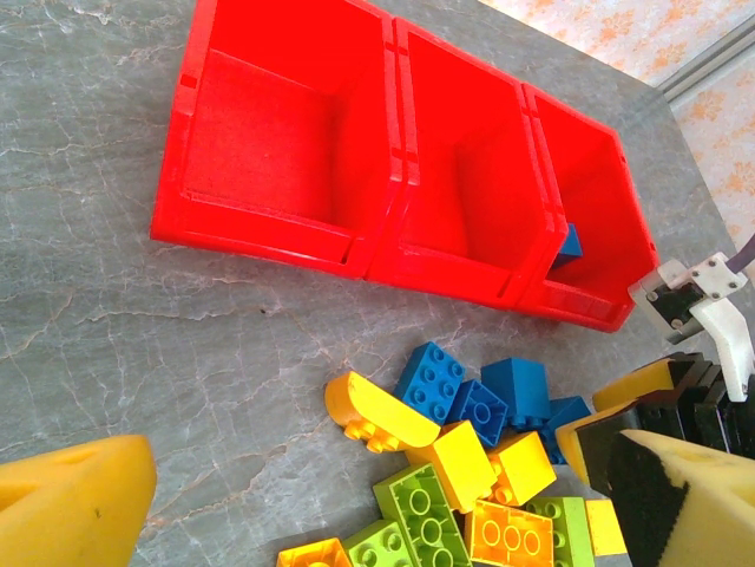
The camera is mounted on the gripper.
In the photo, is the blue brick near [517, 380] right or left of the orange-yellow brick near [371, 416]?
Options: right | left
right
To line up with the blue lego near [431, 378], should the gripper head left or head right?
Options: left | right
right
